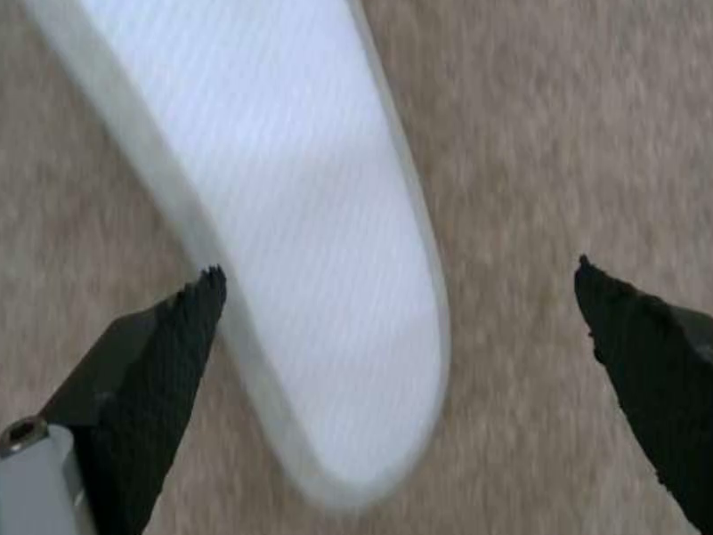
<question>Could you tell me how far apart point (197, 477) and the slipper near (297, 187) really are? [cm] Answer in a sentence.</question>
<answer>The real-world distance between point (197, 477) and the slipper near (297, 187) is approximately 8.9 centimeters.</answer>
<question>Next: point (23, 22) or point (475, 19), which is closer to the camera? Answer in a sentence.</question>
<answer>For point (23, 22) versus point (475, 19), closer to the camera is point (23, 22).</answer>
<question>What depth does the camera see the slipper near (297, 187) at? [cm] Answer in a sentence.</question>
<answer>The z-distance from the camera to the slipper near (297, 187) is 15.2 centimeters.</answer>
<question>For this image, determine the depth of point (29, 201). [cm] Tell me briefly.</question>
<answer>The camera is separated from point (29, 201) by 15.1 centimeters.</answer>
<question>Which is farther from the spot the photo was taken from, point (590, 116) or point (197, 477)? Answer in a sentence.</question>
<answer>Looking at point (590, 116) and point (197, 477), the one further back is point (590, 116).</answer>
<question>If I'm looking through this camera, how far away is point (57, 60)? [cm] Tell me briefly.</question>
<answer>The depth at point (57, 60) is 15.3 centimeters.</answer>
<question>How far is point (23, 22) away from point (475, 19)? [cm] Answer in a sentence.</question>
<answer>The segment joining point (23, 22) and point (475, 19) has a length of 17.2 centimeters.</answer>
<question>How far away does point (283, 111) sit from the point where this was shot? [cm] Tell me briefly.</question>
<answer>From the lens, point (283, 111) is about 15.3 centimeters away.</answer>
